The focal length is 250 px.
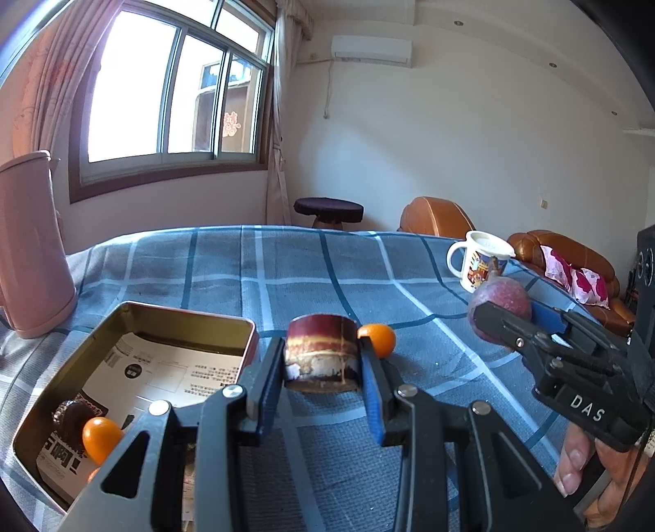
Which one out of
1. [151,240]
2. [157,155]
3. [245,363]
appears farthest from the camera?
[157,155]

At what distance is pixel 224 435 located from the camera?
0.056m

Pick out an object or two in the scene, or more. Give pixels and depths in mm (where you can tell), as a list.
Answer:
- table (287, 265): 353 mm
- open tin (135, 319): 201 mm
- kettle (30, 246)

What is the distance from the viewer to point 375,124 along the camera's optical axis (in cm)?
201.5

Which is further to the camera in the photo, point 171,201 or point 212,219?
point 212,219

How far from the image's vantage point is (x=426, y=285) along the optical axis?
396 mm

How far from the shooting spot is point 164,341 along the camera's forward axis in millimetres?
212

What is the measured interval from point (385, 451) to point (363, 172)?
95.77 inches

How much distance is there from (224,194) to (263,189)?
60.0 centimetres

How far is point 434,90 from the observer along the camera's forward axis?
1.702m

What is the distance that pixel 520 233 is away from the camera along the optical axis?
6.250ft

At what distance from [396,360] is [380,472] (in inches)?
4.78

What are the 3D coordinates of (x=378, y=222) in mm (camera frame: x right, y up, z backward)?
(578, 582, -2414)

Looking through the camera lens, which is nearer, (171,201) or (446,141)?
(171,201)

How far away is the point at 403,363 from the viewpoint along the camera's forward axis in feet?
0.757

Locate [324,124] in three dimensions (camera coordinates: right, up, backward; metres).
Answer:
(0.045, 1.537, -2.124)

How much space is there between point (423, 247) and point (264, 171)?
2056 millimetres

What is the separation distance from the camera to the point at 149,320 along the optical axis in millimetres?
201
